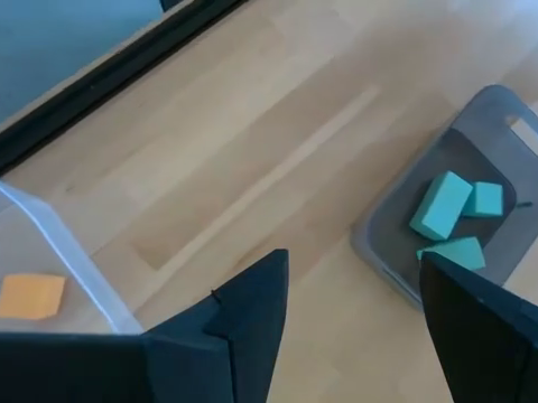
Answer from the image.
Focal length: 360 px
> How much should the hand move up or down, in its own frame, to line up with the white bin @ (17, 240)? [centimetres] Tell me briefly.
Move 7.7 centimetres down.
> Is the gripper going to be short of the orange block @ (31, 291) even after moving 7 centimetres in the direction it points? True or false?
True
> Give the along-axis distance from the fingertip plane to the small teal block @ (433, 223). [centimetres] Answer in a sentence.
For the fingertips to be even with the small teal block @ (433, 223), the arm must advance 22.5 centimetres.
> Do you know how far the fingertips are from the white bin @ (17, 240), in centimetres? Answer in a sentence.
The distance from the fingertips to the white bin @ (17, 240) is 33.3 centimetres.
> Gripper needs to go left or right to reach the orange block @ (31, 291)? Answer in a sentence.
With respect to the fingers, the orange block @ (31, 291) is located on the left.
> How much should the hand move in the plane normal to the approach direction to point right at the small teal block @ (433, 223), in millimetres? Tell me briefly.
It's 97 millimetres right and 80 millimetres down.
